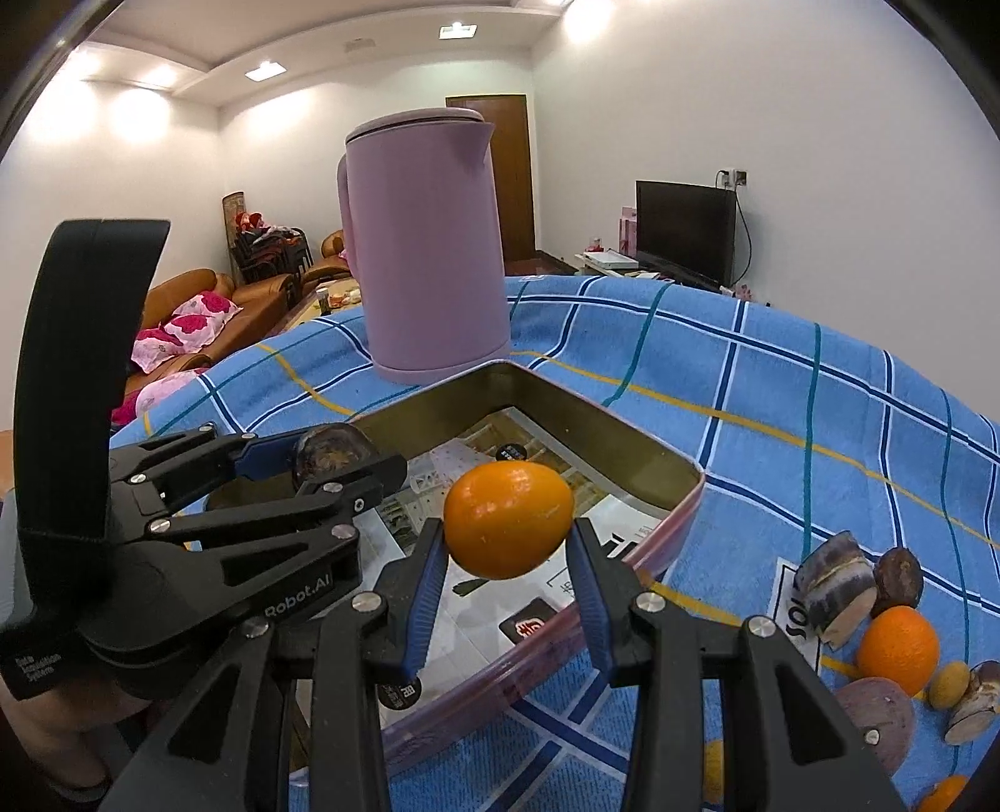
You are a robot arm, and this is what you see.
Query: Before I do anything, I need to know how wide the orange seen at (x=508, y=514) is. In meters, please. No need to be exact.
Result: 0.04 m
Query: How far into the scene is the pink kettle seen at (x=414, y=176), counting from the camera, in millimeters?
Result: 228 mm
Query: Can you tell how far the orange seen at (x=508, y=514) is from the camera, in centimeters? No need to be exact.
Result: 10 cm
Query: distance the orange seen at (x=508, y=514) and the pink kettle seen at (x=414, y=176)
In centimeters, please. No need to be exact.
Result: 25 cm
